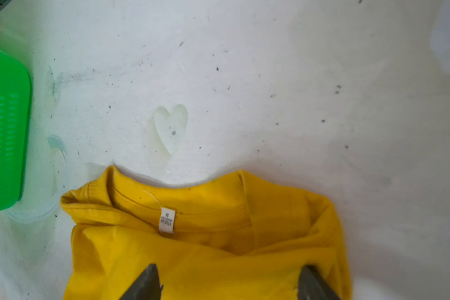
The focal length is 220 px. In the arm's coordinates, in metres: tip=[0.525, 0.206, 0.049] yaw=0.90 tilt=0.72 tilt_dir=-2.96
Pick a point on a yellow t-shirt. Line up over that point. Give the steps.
Yellow t-shirt: pixel (253, 229)
Going straight down, the gripper lands at: (254, 249)
Gap right in the picture ~ 0.001 m
Gap up in the picture ~ 0.011 m
Picture right, in the arm's axes = (cos(yaw), sin(yaw)) = (cos(0.90), sin(0.90)) = (0.622, 0.783)
Picture up, in the arm's axes = (-sin(yaw), cos(yaw)) = (-0.783, 0.622)
Move = gap right * picture right + gap up * picture up = 0.001 * (0.622, 0.783) + 0.011 * (-0.783, 0.622) = (-0.008, 0.008) m
New position = tip + move = (0.525, 0.206) + (-0.008, 0.008) = (0.517, 0.214) m
Length of the move = sqrt((-0.008)**2 + 0.008**2) = 0.011 m
Lined up to begin with (within 0.02 m)? 0.011 < 0.02, so yes
